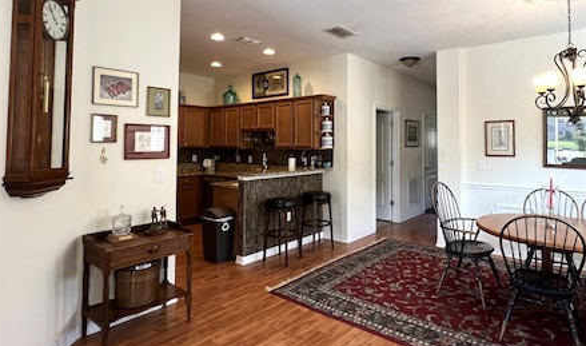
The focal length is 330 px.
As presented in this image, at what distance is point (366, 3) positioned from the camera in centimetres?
308

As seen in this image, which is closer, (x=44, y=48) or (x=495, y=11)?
(x=44, y=48)

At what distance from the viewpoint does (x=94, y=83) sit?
104 inches

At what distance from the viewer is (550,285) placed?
209cm

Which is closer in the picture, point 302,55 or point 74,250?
point 74,250

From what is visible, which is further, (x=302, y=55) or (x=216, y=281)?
(x=302, y=55)

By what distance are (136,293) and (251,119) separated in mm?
3662

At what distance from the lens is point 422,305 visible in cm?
275

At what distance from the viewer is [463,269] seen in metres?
3.51

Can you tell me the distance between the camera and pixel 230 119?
6.10 m

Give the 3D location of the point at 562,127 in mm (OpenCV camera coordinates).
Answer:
(3191, -536, 3497)

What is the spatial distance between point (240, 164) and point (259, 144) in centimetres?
81

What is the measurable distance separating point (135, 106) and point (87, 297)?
1.47 m

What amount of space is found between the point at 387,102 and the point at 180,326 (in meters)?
4.54

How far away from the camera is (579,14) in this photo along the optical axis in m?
3.01

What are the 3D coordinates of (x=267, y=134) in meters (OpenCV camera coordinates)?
(-0.38, -0.66, 5.75)

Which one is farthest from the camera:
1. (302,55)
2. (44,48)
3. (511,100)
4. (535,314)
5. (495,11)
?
(302,55)

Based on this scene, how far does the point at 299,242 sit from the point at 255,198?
2.69 feet

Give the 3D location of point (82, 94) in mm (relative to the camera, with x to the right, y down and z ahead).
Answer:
(-1487, -565, 2582)

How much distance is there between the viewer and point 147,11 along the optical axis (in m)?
2.94

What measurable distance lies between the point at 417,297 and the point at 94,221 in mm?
2759

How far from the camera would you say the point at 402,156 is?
19.6ft

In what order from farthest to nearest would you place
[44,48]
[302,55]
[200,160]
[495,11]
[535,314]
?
[200,160]
[302,55]
[495,11]
[535,314]
[44,48]
